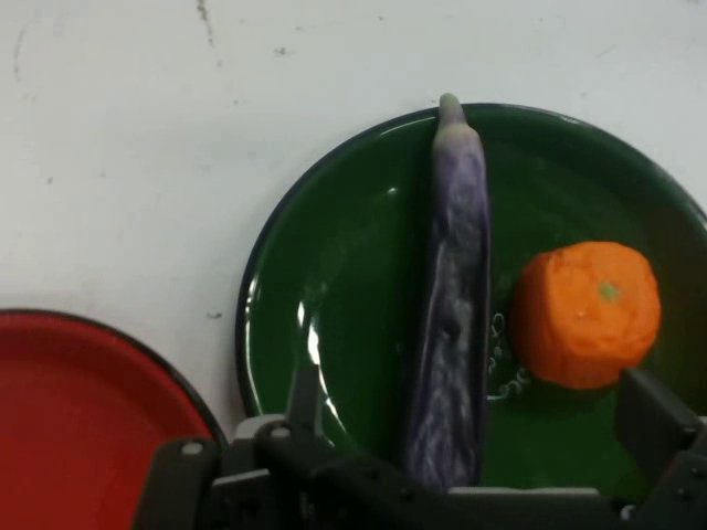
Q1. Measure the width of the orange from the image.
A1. 0.063 metres.

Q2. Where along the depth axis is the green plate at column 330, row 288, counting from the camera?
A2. 0.332 metres.

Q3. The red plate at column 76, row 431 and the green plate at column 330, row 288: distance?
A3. 0.135 metres.

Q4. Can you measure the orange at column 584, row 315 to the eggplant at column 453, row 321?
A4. 0.054 metres.

